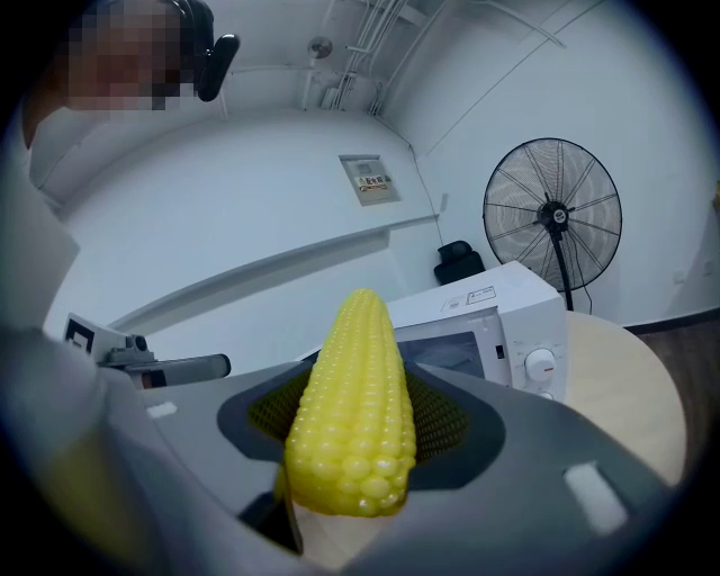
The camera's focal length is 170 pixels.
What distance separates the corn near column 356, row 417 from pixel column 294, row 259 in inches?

47.9 in.

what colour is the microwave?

the microwave is white.

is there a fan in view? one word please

yes

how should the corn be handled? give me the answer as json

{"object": "corn", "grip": "gentle but firm around the middle", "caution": "don't squeeze hard enough to dent the kernels"}

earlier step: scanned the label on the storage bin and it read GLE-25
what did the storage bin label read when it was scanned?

the storage bin label read GLE-25.

